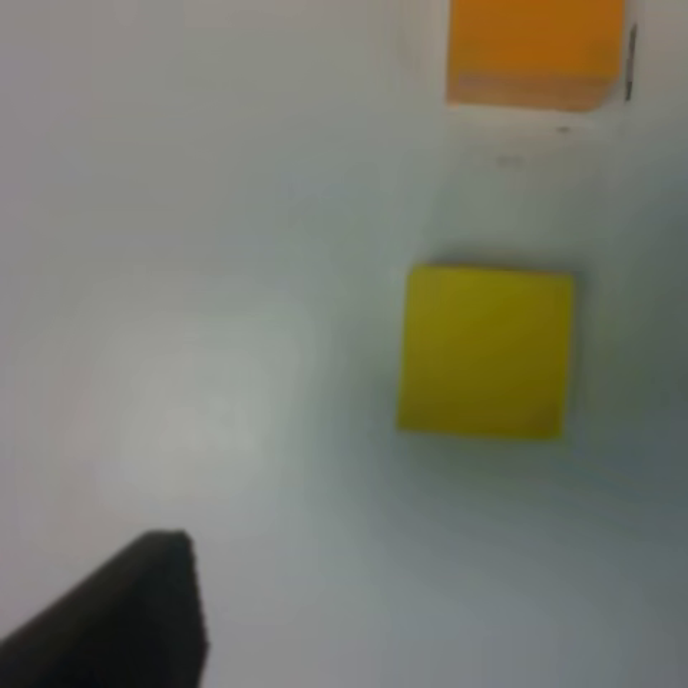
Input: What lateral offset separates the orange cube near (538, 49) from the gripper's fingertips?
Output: 1.4 centimeters right
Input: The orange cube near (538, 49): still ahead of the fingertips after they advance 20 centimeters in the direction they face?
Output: no
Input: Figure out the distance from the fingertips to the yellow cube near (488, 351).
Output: 8.5 centimeters
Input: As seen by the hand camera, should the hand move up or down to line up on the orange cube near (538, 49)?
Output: up
